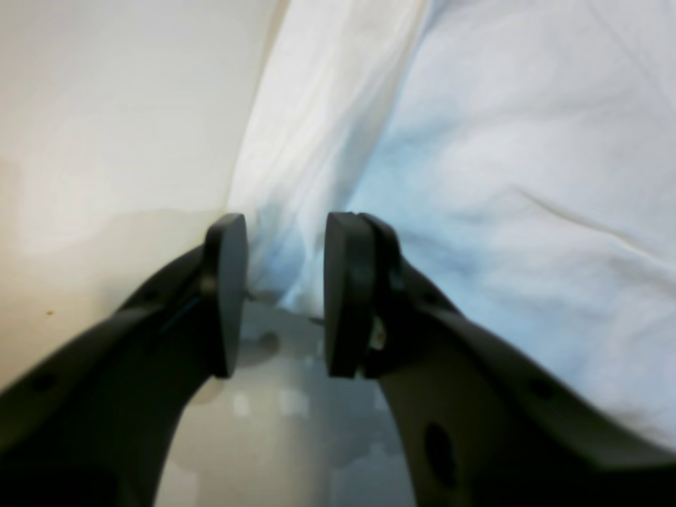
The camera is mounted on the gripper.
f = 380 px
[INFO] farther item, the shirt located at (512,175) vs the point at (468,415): the shirt located at (512,175)
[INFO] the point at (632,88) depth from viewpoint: 18 cm
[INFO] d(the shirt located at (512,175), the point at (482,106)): 3 cm
